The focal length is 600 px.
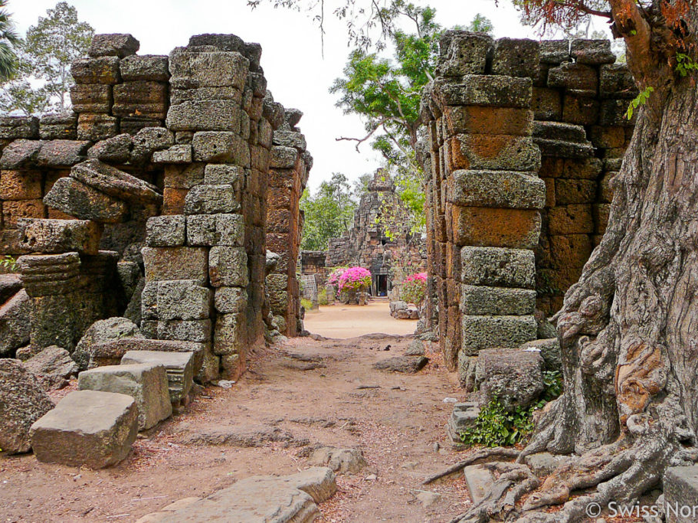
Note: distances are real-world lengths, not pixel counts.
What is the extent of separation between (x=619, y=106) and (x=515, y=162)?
2.36 meters

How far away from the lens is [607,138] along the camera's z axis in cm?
839

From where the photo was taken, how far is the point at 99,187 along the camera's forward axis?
810 centimetres

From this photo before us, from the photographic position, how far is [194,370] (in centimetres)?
738

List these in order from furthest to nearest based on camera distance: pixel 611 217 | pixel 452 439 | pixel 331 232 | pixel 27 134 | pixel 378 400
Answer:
pixel 331 232 > pixel 27 134 > pixel 378 400 > pixel 452 439 > pixel 611 217

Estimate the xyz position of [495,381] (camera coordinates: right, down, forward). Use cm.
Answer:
(136, 111, 552)

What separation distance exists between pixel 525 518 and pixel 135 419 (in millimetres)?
3491

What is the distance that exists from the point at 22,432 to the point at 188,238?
11.1 ft

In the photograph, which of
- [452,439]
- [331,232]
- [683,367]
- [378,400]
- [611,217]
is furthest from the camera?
[331,232]

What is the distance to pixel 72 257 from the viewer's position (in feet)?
25.7

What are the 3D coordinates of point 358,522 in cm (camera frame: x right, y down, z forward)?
(6, 179, 412)

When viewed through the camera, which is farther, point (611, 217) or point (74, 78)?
point (74, 78)

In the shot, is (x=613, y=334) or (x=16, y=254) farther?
(x=16, y=254)

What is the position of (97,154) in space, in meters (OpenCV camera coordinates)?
(-3.49, -1.49, 8.42)

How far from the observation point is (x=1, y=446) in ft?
16.3

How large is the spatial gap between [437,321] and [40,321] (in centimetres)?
688

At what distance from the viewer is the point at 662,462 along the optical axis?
11.2 feet

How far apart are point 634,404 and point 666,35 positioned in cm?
249

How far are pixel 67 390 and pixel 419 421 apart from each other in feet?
13.4

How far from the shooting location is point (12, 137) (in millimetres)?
9320

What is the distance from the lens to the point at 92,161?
27.0 ft

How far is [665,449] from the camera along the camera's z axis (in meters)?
3.45

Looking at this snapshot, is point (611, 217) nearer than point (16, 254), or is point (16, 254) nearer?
point (611, 217)
